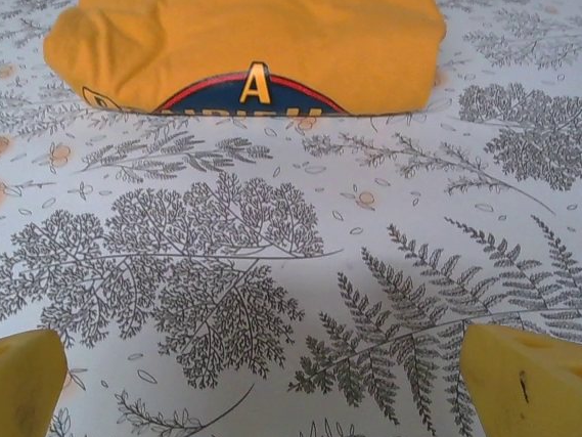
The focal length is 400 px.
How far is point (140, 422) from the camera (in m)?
0.145
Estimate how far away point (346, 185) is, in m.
0.212
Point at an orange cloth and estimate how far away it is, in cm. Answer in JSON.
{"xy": [350, 26], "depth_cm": 22.0}
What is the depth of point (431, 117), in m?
0.243
